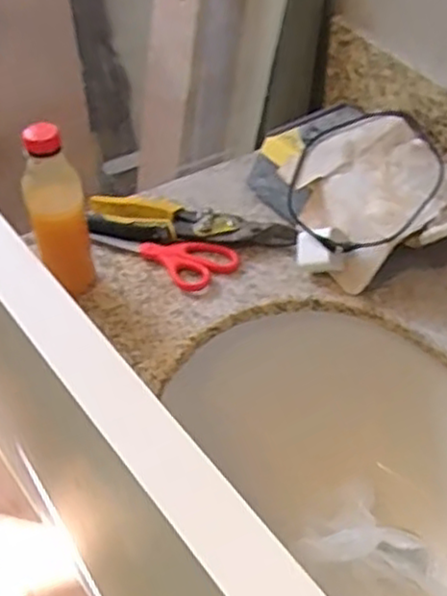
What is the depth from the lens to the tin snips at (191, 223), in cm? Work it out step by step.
Edge pixels: (86, 214), (295, 236)
Actual size parallel to the image plane: about 22.9 cm
Size in the image = sqrt((295 - 86)^2 + (236 - 214)^2) = 210 px
Focal length: about 710 px
Depth = focal length * actual size / size in the image = 710 * 22.9 / 210 = 77.4 cm
